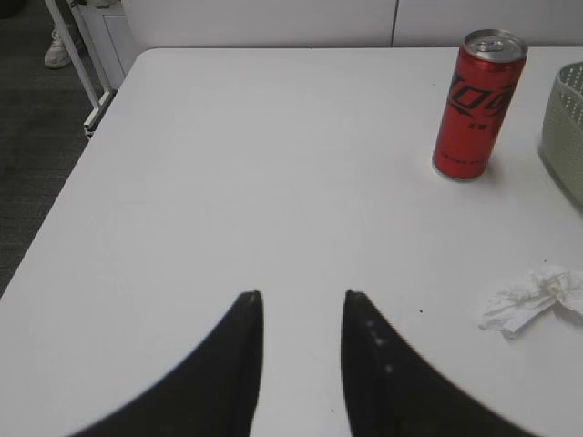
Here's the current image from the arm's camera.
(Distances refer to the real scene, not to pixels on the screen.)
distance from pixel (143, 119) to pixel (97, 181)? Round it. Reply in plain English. From pixel (143, 119) to pixel (97, 181) it is 11 cm.
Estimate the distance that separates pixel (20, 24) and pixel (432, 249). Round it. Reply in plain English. The estimated distance from pixel (432, 249) to pixel (20, 24) is 259 cm.
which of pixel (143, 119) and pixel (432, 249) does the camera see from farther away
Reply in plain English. As for pixel (143, 119) and pixel (432, 249), the farther away is pixel (143, 119).
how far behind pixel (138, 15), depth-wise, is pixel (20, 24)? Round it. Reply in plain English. The difference in camera distance, pixel (20, 24) minus pixel (138, 15), is 164 cm.
